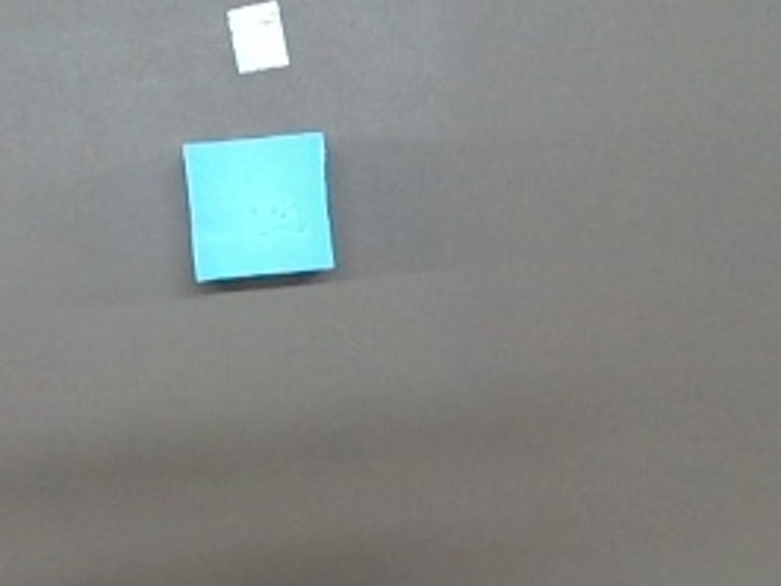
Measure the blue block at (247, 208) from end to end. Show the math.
Real span ≈ 6.3 cm
Edges: (191, 213), (326, 201)
Span in the image = √((326 − 191)² + (213 − 201)²) = 136 px
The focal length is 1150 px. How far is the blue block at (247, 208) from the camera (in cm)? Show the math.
Distance = focal length × real span ÷ span in the image = 1150 × 6.3 ÷ 136 = 53.3 cm
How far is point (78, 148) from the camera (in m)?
0.545
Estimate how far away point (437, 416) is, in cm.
56.6
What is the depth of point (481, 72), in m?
0.542
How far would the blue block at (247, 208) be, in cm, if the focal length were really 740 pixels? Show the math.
Distance = focal length × real span ÷ span in the image = 740 × 6.3 ÷ 136 = 34.3 cm
